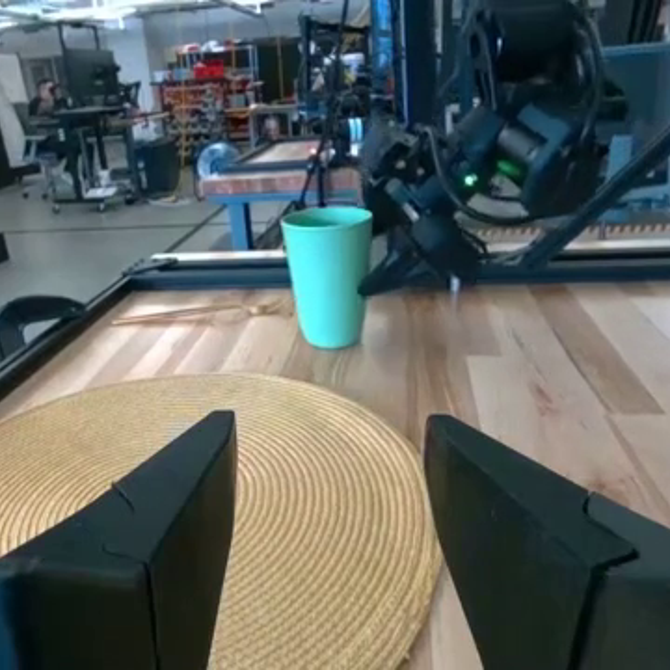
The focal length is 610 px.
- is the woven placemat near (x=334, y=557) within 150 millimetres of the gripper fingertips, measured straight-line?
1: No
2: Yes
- 1: No
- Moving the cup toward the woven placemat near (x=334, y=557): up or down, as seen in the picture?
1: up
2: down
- 2: down
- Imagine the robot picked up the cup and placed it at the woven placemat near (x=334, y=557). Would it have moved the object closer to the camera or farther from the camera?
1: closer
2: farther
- 1: closer
